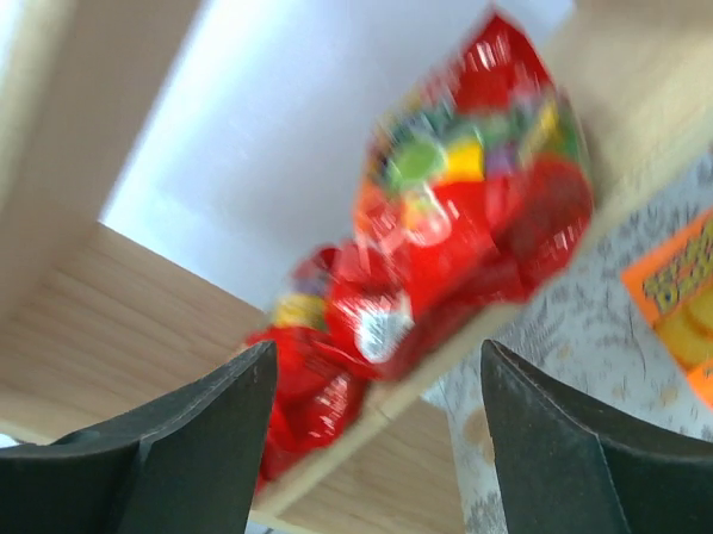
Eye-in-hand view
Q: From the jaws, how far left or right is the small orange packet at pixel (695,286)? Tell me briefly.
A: 22.8 centimeters right, roughly.
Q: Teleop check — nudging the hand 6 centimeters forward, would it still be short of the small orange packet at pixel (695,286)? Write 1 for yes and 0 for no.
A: 1
